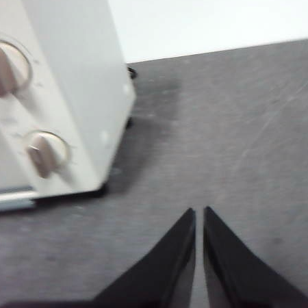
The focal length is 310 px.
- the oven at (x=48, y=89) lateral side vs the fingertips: Left
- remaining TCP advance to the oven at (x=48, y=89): 132 millimetres
